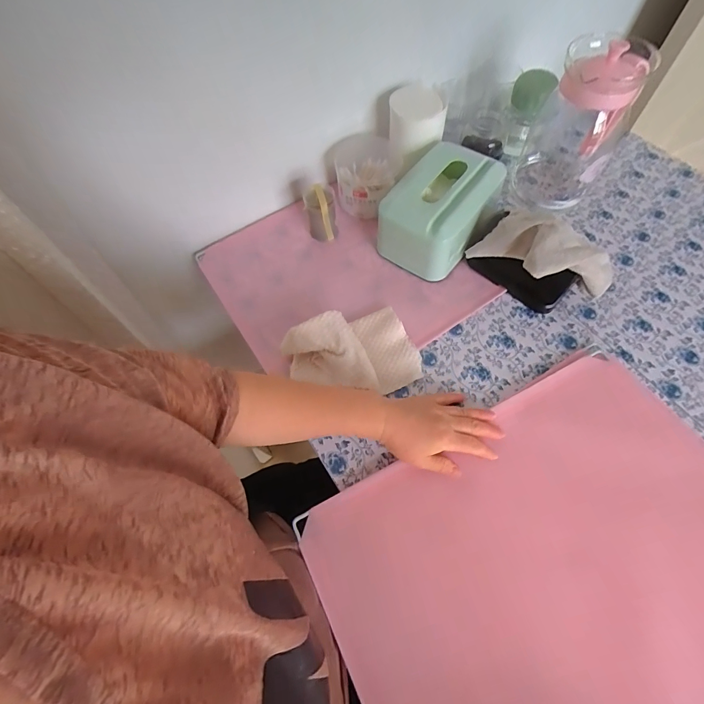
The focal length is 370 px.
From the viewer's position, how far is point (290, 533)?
0.399 m

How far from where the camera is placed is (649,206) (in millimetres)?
605

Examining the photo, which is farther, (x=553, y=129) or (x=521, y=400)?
(x=553, y=129)

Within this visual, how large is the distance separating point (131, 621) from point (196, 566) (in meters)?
0.047

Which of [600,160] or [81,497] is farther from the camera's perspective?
[600,160]

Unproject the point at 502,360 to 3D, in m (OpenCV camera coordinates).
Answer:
(0.200, 0.011, 0.487)

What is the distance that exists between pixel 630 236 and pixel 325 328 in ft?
1.669

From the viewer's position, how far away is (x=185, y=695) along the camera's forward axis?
17.8cm

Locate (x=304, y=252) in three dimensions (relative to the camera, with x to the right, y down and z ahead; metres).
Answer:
(-0.077, -0.159, 0.585)

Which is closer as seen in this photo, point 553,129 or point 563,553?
point 563,553

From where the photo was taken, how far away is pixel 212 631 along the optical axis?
0.645 ft

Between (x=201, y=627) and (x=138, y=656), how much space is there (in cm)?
3.2

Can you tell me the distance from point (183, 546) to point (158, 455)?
0.215 feet

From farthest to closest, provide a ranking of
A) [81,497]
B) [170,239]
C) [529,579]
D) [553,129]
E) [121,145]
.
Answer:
[553,129] → [170,239] → [529,579] → [121,145] → [81,497]

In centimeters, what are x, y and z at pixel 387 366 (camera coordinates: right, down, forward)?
(4.6, 1.9, 47.9)

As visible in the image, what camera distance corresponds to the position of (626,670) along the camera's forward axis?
0.368m

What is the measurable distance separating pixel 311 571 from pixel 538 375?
359mm

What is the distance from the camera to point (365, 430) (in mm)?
379

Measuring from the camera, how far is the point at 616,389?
45.2 centimetres

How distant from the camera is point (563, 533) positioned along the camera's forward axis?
0.449 meters

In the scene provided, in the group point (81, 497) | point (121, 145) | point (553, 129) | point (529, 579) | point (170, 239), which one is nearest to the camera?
point (81, 497)

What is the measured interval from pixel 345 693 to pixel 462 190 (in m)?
0.583

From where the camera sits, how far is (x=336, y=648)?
1.170ft
